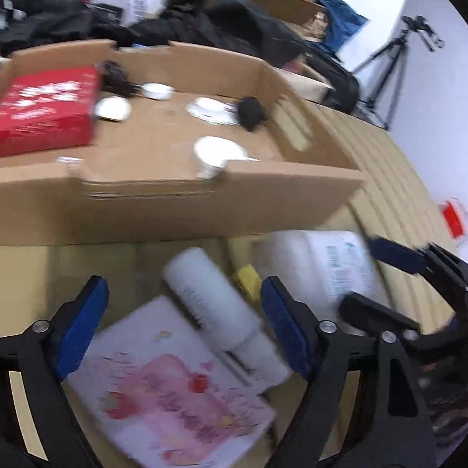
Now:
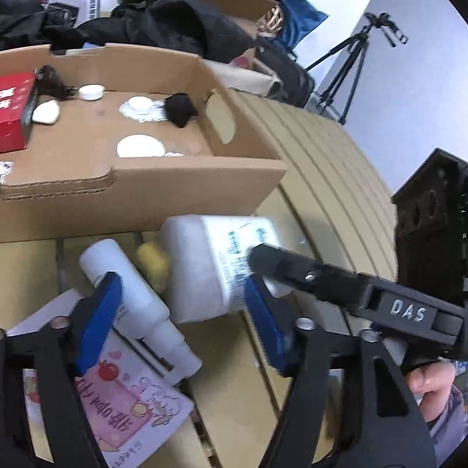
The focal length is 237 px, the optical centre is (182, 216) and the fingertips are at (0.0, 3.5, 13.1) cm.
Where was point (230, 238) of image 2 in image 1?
[329, 252]
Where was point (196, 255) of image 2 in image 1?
[301, 270]
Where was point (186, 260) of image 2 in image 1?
[290, 273]
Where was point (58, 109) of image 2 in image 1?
[127, 105]
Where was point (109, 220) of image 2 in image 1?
[196, 226]
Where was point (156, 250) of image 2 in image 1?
[252, 262]
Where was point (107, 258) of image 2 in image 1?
[196, 268]
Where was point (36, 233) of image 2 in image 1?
[111, 236]
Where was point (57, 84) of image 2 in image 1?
[120, 80]
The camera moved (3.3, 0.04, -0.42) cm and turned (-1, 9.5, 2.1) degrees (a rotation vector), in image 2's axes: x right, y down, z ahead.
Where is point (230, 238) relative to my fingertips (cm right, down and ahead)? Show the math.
Match in image 1: (329, 252)
Lens distortion: too large to triangulate
Depth by eye ≈ 14.1 cm
Right of the camera = (x - centre x) * depth / focal length = (230 - 182) * 14.1 / 237 = 2.9 cm
Down from the camera = (y - centre y) * depth / focal length = (238 - 216) * 14.1 / 237 = 1.3 cm
From the fingertips = (right, down, depth) - fingertips = (2.9, 1.3, 14.1) - (0.0, 3.5, 13.1) = (2.9, -2.2, 1.0) cm
Would the fingertips close on that exact spot? no
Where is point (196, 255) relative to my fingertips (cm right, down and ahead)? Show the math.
Match in image 1: (301, 270)
Lens distortion: too large to triangulate
Depth by eye ≈ 12.8 cm
Right of the camera = (x - centre x) * depth / focal length = (196 - 182) * 12.8 / 237 = 0.8 cm
Down from the camera = (y - centre y) * depth / focal length = (255 - 216) * 12.8 / 237 = 2.1 cm
From the fingertips = (right, down, depth) - fingertips = (0.8, 2.1, 12.8) - (0.0, 3.5, 13.1) = (0.8, -1.4, -0.3) cm
Would the fingertips close on that exact spot? maybe
